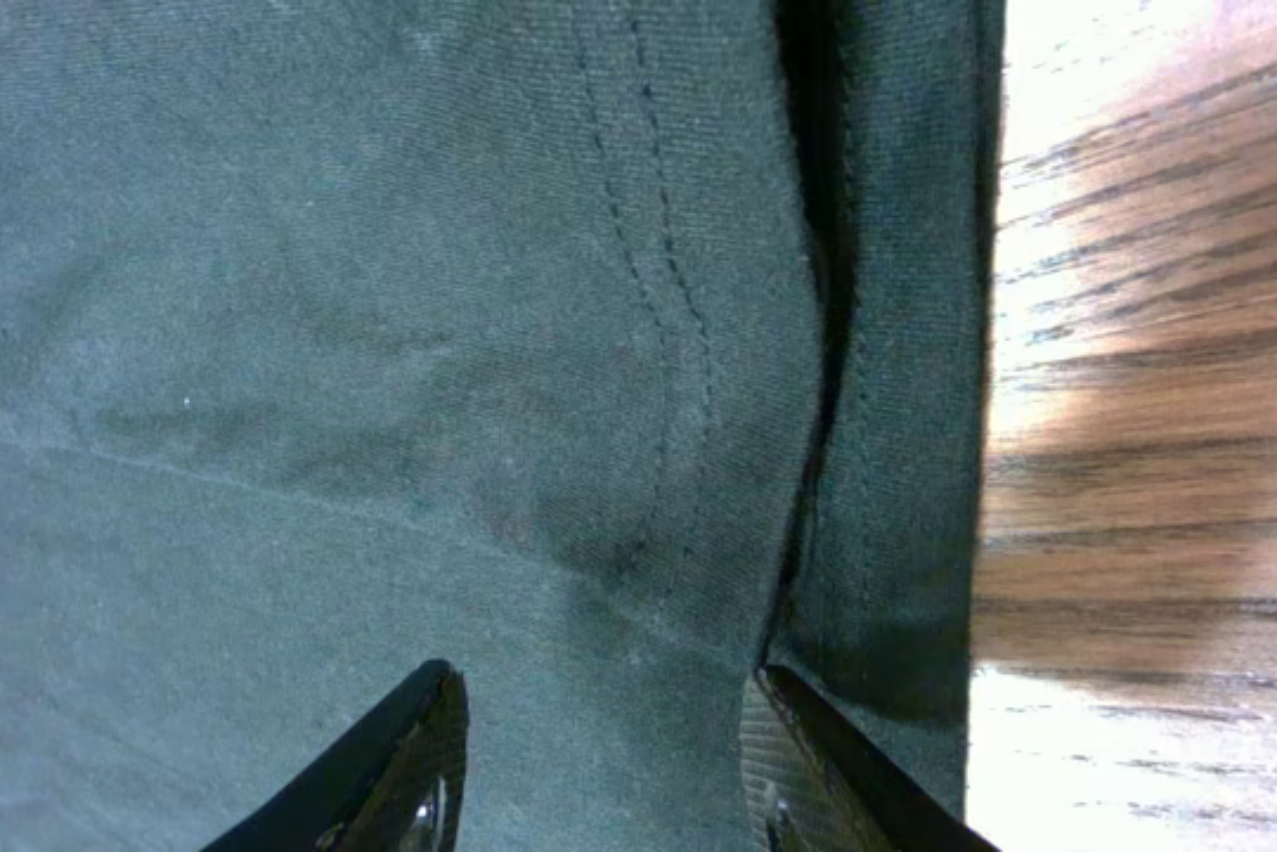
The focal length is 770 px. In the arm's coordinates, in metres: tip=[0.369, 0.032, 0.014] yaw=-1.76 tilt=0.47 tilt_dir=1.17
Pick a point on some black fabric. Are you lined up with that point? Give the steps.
Black fabric: pixel (336, 318)
Where the gripper would land: (666, 616)
Error right in the image ≈ -0.061 m
Error up in the image ≈ 0.038 m
Image right, in the arm's axes = (cos(yaw), sin(yaw)) = (cos(-1.76), sin(-1.76)) = (-0.188, -0.982)
Image up, in the arm's axes = (-sin(yaw), cos(yaw)) = (0.982, -0.188)
Move = error right × image right + error up × image up = -0.061 × (-0.188, -0.982) + 0.038 × (0.982, -0.188) = (0.049, 0.053) m
Goal = tip + move = (0.369, 0.032) + (0.049, 0.053) = (0.418, 0.085) m
Length of the move = √(0.049² + 0.053²) = 0.072 m
Lined up (within 0.02 m)? 0.072 ≥ 0.02, so no
